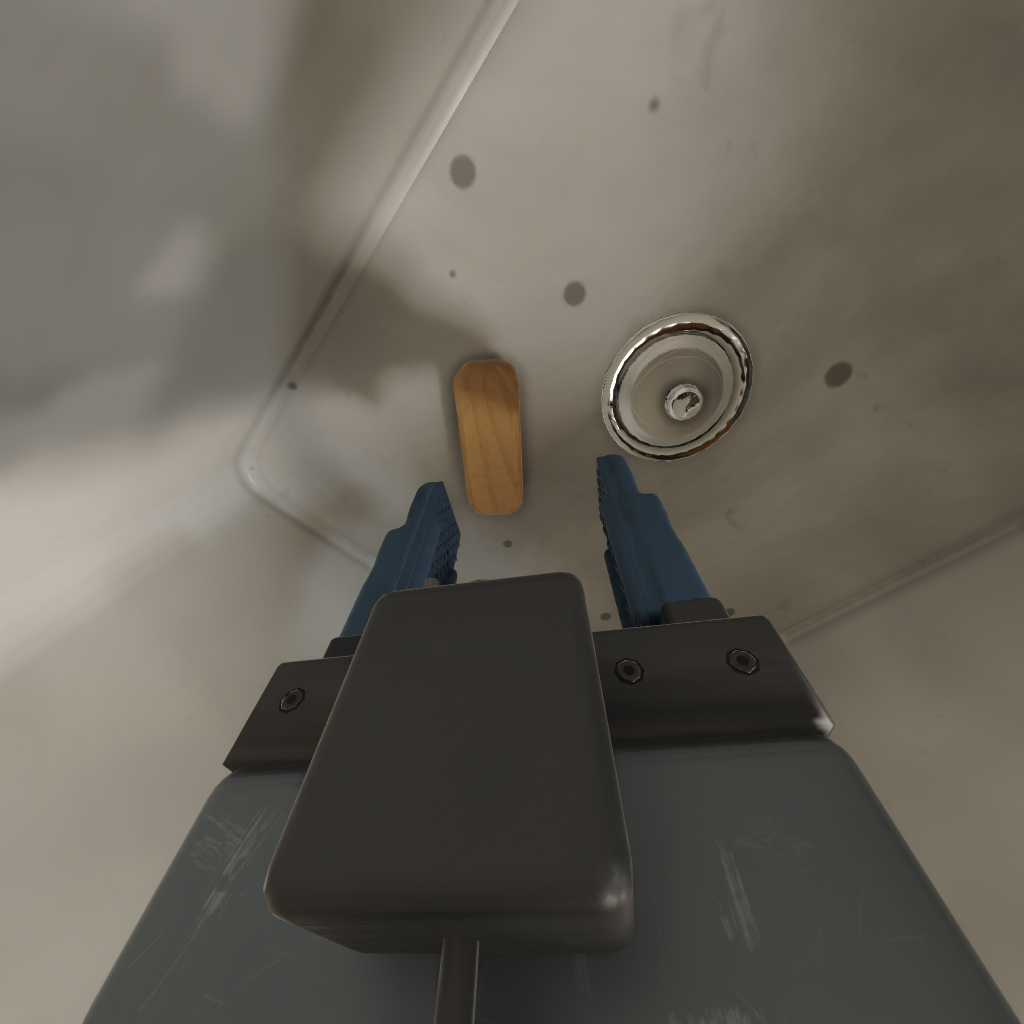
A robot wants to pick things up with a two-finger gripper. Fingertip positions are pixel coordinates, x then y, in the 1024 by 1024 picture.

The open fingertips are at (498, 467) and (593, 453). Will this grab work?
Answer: No

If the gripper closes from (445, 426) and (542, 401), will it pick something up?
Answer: Yes

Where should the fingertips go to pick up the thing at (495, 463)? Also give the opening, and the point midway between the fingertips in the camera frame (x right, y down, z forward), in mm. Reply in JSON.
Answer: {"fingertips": [[450, 432], [538, 430]], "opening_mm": 57, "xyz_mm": [-12, -52, 253]}

